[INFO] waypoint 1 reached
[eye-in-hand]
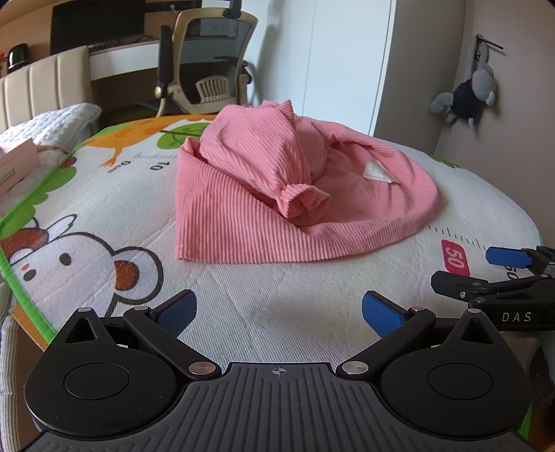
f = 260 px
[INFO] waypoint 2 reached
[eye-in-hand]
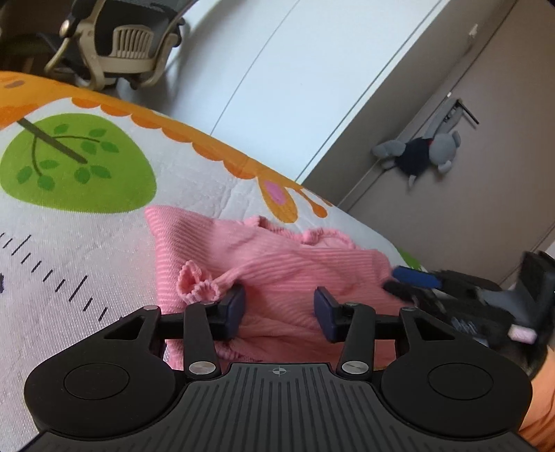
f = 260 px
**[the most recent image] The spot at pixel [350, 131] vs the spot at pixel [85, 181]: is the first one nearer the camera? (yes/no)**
no

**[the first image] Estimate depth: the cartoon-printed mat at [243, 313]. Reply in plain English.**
177 millimetres, roughly.

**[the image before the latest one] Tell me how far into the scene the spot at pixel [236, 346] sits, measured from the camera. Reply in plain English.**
156 millimetres from the camera.

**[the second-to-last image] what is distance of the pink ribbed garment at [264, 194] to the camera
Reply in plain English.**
That's 240 millimetres.

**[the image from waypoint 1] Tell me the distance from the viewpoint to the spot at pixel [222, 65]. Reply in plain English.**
The spot at pixel [222, 65] sits about 1038 millimetres away.

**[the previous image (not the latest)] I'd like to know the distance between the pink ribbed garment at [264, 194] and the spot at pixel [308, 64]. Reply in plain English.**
Best guess: 946 millimetres.

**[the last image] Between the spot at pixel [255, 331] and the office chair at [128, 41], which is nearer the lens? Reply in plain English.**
The spot at pixel [255, 331] is nearer the lens.

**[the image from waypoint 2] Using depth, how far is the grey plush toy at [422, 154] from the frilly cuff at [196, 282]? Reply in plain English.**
Just about 972 millimetres.

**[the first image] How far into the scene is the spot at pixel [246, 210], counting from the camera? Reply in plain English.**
About 222 millimetres.

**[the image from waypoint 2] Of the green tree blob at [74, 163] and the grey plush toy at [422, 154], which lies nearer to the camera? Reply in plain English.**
The green tree blob is nearer the lens.

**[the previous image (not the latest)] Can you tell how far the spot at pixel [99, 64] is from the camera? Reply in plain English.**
The camera is 948 millimetres from the spot at pixel [99, 64].

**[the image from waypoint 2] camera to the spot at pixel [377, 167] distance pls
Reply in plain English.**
It's roughly 1040 millimetres from the lens.

